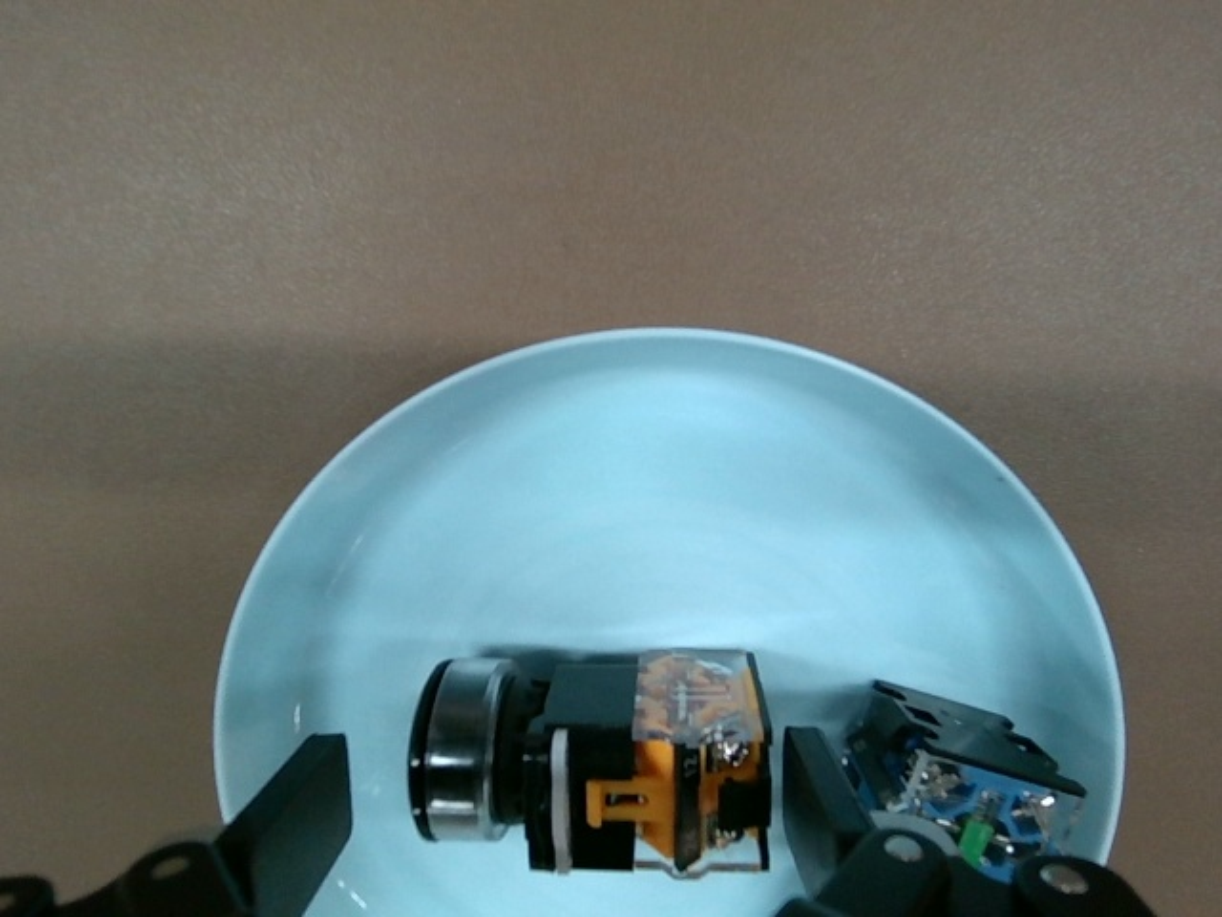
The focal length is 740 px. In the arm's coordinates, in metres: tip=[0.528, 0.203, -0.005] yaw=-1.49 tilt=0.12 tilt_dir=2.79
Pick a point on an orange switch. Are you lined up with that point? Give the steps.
Orange switch: pixel (602, 768)
Spot straight below the gripper: (570, 746)
Offset right in the image ≈ 0.010 m
Offset up in the image ≈ 0.015 m (as if seen from straight overhead; perspective puts the point's pixel below the landing spot)
Image right, in the arm's axes = (cos(yaw), sin(yaw)) = (cos(-1.49), sin(-1.49)) = (0.081, -0.997)
Image up, in the arm's axes = (-sin(yaw), cos(yaw)) = (0.997, 0.081)
Move = offset right * image right + offset up * image up = 0.010 * (0.081, -0.997) + 0.015 * (0.997, 0.081) = (0.016, -0.009) m
Target = tip + move = (0.528, 0.203) + (0.016, -0.009) = (0.544, 0.194) m
Length of the move = sqrt(0.016^2 + (-0.009)^2) = 0.018 m
Lined up (within 0.02 m)? 0.018 < 0.02, so yes
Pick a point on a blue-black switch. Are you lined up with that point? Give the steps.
Blue-black switch: pixel (957, 789)
Spot straight below the gripper: (570, 746)
Offset right in the image ≈ 0.076 m
Offset up in the image ≈ 0.006 m (as if seen from straight overhead; perspective puts the point's pixel below the landing spot)
Image right, in the arm's axes = (cos(yaw), sin(yaw)) = (cos(-1.49), sin(-1.49)) = (0.081, -0.997)
Image up, in the arm's axes = (-sin(yaw), cos(yaw)) = (0.997, 0.081)
Move = offset right * image right + offset up * image up = 0.076 * (0.081, -0.997) + 0.006 * (0.997, 0.081) = (0.012, -0.075) m
Target = tip + move = (0.528, 0.203) + (0.012, -0.075) = (0.540, 0.128) m
Length of the move = sqrt(0.012^2 + (-0.075)^2) = 0.076 m
Lined up (within 0.02 m)? 0.076 >= 0.02, so no
